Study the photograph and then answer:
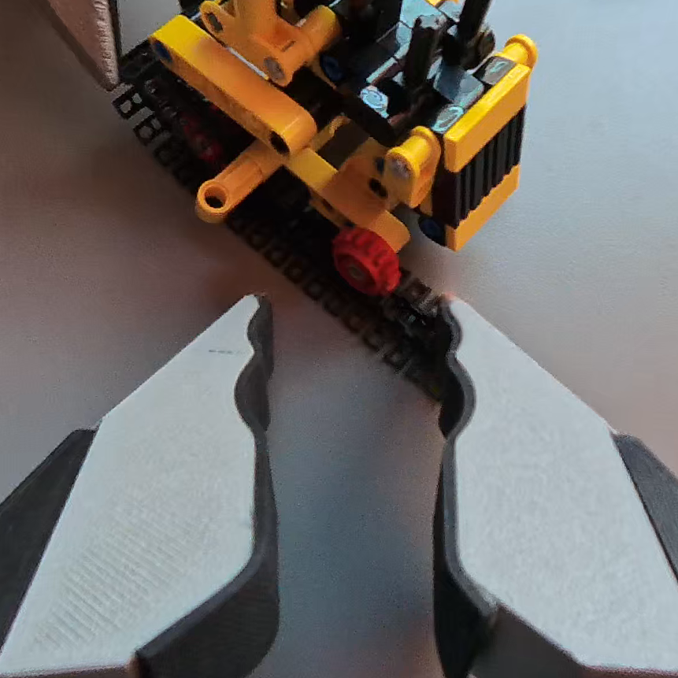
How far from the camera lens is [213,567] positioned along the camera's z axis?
7.2 cm

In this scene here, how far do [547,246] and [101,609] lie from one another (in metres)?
0.137

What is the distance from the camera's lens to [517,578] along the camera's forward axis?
0.070 m

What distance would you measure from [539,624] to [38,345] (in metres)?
0.131

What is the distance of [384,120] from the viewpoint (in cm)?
11.7

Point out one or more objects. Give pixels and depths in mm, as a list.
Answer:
- black track (337, 285): 159 mm

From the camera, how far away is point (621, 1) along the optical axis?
7.43 inches

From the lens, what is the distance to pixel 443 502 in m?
0.082

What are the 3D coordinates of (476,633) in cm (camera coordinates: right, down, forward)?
(1.6, 3.3, 6.9)

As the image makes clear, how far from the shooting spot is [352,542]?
0.142 metres

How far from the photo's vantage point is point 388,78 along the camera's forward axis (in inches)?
4.71

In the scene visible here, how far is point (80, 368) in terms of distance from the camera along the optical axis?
0.498 feet

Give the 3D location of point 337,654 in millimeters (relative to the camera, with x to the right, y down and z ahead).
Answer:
(0, 69, 135)
